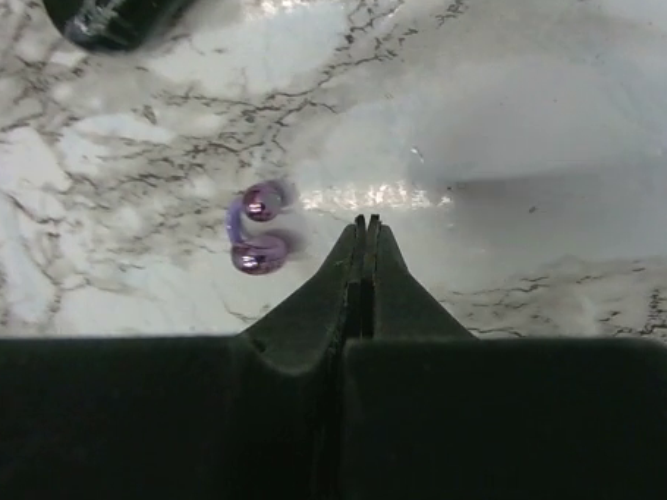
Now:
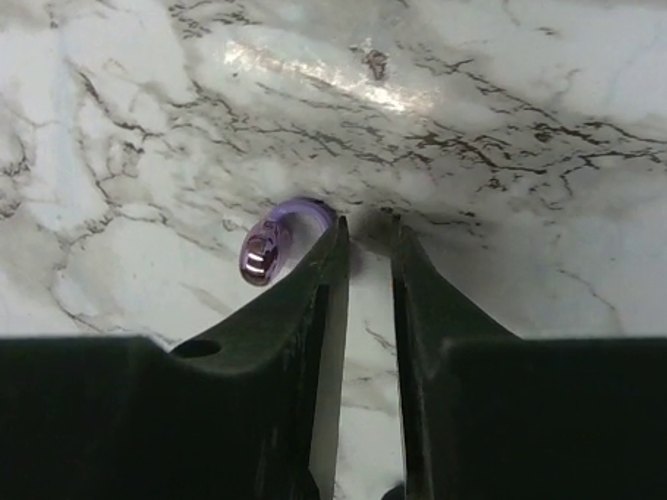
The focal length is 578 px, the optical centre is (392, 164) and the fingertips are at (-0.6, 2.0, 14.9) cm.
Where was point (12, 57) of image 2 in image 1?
out of view
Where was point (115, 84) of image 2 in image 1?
[28, 194]
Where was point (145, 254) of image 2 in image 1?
[88, 315]
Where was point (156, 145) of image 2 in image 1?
[64, 227]
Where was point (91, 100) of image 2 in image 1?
[20, 212]
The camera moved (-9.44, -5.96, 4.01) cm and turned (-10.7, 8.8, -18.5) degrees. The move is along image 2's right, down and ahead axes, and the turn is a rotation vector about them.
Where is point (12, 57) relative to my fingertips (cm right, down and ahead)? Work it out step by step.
Match in image 1: out of view, so can't triangulate
Estimated depth ≈ 17.5 cm
Right of the camera ≈ -11.7 cm
Down from the camera ≈ -3.3 cm
From the fingertips = (right, down, depth) - fingertips = (-11.7, -3.3, 17.5) - (-0.6, 2.0, 14.9) = (-11.1, -5.3, 2.6) cm
Between the fingers? no
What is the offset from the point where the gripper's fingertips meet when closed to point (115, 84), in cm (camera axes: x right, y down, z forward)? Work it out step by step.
Match in image 1: (28, 194)
Lens distortion: small
With the camera's turn undone = (28, 194) rotated by (10.7, -8.8, 18.5) degrees = (-93, -67)
Shift in x = -93 - 115 = -208 px
Pixels from centre = -93 - 392 = -485 px
Depth = (focal length × move right - pixels from centre × move ahead) / shift = (578 × (-9.44) - (-485) × 4.01) / (-208) = (-5456.32 - (-1944.85)) / (-208) = -3511.47 / (-208) = 16.9 cm
Right of the camera = (x - centre x) × depth / focal length = (115 - 392) × 16.9 / 578 = -8.1 cm
Down from the camera = (y - centre y) × depth / focal length = (84 - 164) × 16.9 / 578 = -2.3 cm
From the fingertips = (right, down, depth) - fingertips = (-8.1, -2.3, 16.9) - (-0.6, 2.0, 14.9) = (-7.5, -4.3, 2.0) cm
Between the fingers? no
